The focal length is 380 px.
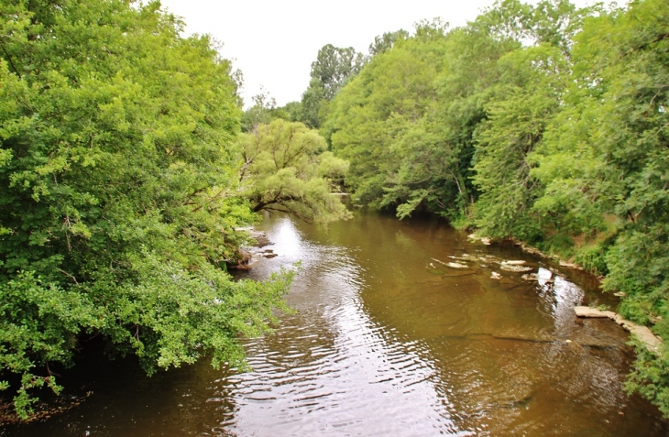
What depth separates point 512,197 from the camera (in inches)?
840

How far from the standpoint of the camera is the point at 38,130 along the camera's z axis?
6543 mm

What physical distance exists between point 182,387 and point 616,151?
12374 mm

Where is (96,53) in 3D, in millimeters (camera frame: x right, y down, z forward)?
(-5291, -3670, 8430)

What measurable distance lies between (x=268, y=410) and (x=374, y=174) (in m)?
31.7

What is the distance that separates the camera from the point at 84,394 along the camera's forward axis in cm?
849

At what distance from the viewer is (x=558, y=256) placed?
20500 mm

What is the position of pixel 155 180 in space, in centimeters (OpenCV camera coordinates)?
(-400, -86, 847)

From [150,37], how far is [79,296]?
28.5ft

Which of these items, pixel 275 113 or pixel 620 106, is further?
pixel 275 113

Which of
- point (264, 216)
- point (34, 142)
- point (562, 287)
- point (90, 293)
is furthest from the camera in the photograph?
point (264, 216)

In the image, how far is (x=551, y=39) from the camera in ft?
81.5

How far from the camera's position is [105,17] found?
8.69 m

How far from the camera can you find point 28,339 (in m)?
6.31

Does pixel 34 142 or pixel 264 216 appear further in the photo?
pixel 264 216

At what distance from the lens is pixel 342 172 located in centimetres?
2458

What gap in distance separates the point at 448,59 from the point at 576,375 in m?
27.7

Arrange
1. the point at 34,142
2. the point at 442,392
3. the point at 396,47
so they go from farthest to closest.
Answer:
1. the point at 396,47
2. the point at 442,392
3. the point at 34,142

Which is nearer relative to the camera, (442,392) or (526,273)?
(442,392)

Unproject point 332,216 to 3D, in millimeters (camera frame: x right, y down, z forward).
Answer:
(-128, -102, 21094)

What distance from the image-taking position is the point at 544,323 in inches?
511

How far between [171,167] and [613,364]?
13.3 metres

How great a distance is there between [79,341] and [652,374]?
43.5 feet
